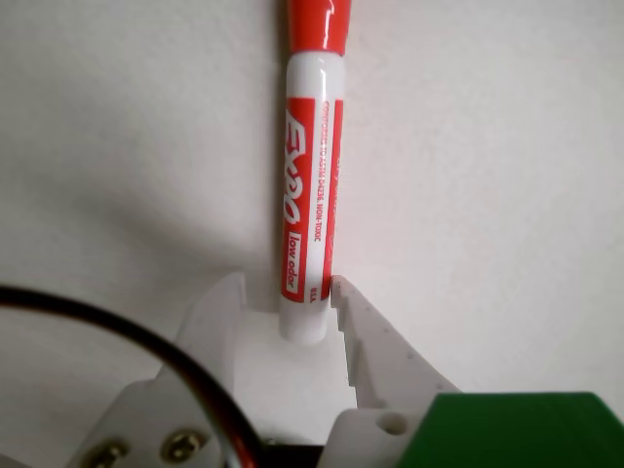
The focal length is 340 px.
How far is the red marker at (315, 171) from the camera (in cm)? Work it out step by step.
Physical span ≈ 1.7 cm
Edges: (285, 171), (339, 172)
Span in pixels = √((339 − 285)² + (172 − 171)²) = 54 px
Depth = focal length × physical span ÷ span in pixels = 340 × 1.7 ÷ 54 = 10.7 cm
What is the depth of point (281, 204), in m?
0.121
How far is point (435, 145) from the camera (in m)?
0.114
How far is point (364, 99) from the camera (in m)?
0.108
